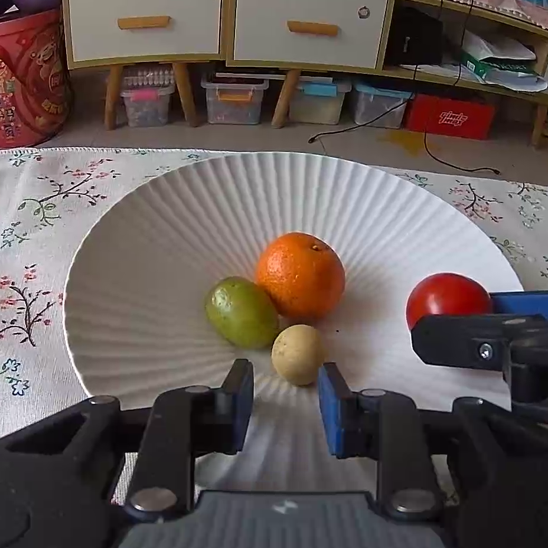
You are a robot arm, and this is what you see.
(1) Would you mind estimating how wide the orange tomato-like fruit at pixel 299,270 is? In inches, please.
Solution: 1.5 inches
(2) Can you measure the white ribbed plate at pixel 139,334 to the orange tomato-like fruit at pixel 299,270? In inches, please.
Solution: 3.0 inches
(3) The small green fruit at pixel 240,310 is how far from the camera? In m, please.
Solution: 0.190 meters
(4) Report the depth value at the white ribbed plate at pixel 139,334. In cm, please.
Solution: 17.7 centimeters
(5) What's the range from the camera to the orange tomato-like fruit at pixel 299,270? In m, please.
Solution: 0.200 meters
